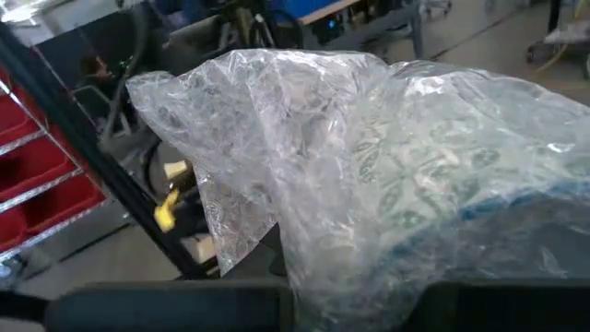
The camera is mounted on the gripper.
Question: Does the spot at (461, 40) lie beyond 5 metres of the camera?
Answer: nope

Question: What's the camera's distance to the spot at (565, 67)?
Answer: approximately 1.67 metres

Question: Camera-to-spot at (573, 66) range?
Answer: approximately 1.65 metres

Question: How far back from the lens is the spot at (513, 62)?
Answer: approximately 1.87 metres

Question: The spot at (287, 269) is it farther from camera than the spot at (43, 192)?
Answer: nope

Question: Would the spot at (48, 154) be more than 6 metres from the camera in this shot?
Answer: nope

